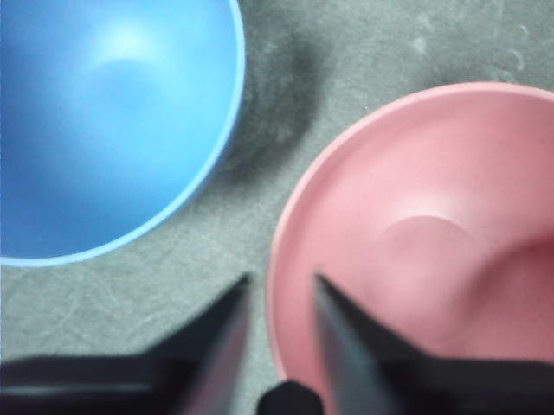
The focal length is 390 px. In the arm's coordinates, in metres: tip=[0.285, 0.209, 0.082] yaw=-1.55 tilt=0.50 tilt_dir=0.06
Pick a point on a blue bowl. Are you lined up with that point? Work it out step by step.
Blue bowl: pixel (122, 90)
Going straight down, the gripper lands at: (283, 280)
Error right in the image: about -0.085 m
Error up in the image: about 0.092 m
Image right, in the arm's axes = (cos(yaw), sin(yaw)) = (cos(-1.55), sin(-1.55)) = (0.021, -1.000)
Image up, in the arm's axes = (-sin(yaw), cos(yaw)) = (1.000, 0.021)
Move = error right * image right + error up * image up = -0.085 * (0.021, -1.000) + 0.092 * (1.000, 0.021) = (0.090, 0.087) m
Target = tip + move = (0.285, 0.209) + (0.090, 0.087) = (0.375, 0.296) m
Distance to move = sqrt(0.090^2 + 0.087^2) = 0.125 m
Lined up (within 0.02 m)? 0.125 >= 0.02, so no
